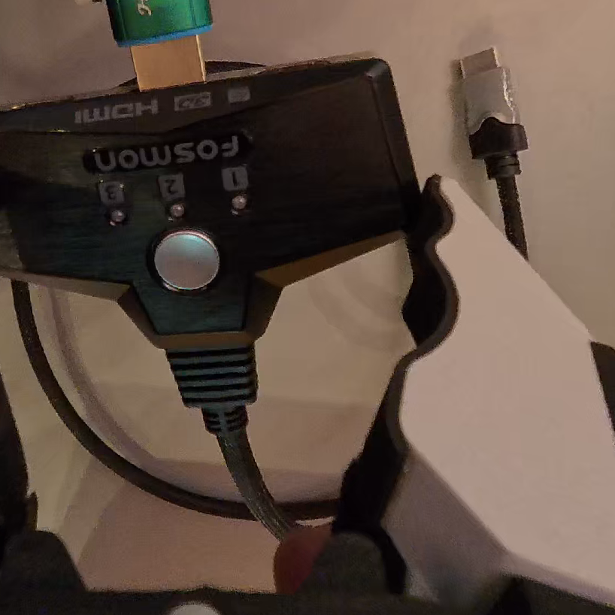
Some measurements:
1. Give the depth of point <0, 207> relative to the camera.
About 12.0 cm
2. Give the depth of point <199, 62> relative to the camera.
About 11.2 cm
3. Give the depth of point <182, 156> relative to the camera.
About 11.7 cm
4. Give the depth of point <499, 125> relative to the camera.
About 26.9 cm
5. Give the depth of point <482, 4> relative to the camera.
About 27.7 cm
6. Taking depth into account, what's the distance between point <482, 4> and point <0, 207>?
About 24.2 cm
